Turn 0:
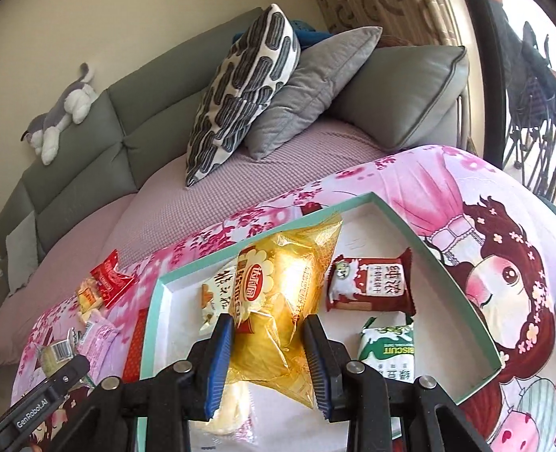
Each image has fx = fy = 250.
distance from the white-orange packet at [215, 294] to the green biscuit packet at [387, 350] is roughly 18 centimetres
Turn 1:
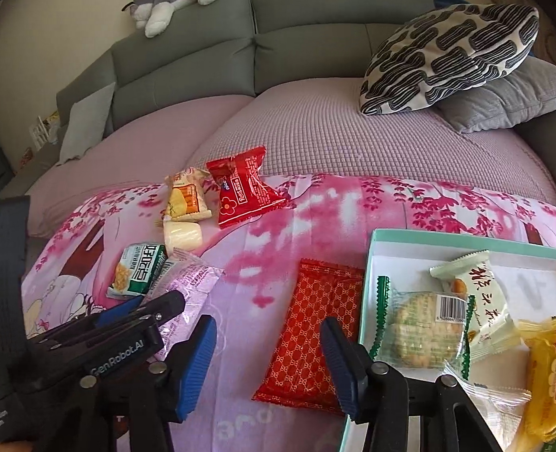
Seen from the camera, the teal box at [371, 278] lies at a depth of 16 centimetres.
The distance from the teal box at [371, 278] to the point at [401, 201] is 12 centimetres.
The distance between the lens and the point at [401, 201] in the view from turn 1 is 23 centimetres.
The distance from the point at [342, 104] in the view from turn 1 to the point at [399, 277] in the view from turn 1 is 37 centimetres.
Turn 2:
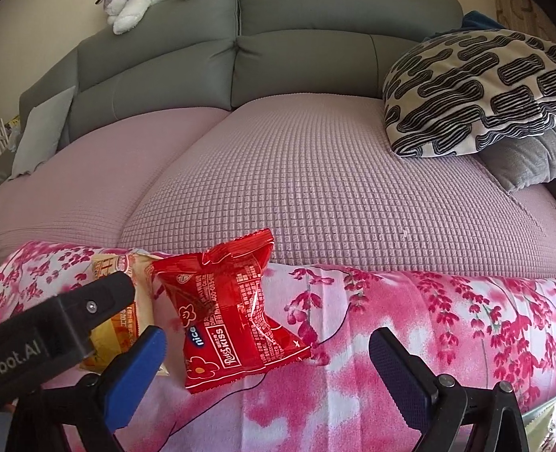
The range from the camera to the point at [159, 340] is 9 centimetres.
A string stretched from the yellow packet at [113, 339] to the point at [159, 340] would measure 5 centimetres.
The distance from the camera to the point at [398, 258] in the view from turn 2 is 18 centimetres.
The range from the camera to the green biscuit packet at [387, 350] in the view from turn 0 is 14 centimetres.
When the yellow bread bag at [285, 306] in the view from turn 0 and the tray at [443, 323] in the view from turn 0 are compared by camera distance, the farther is the tray.
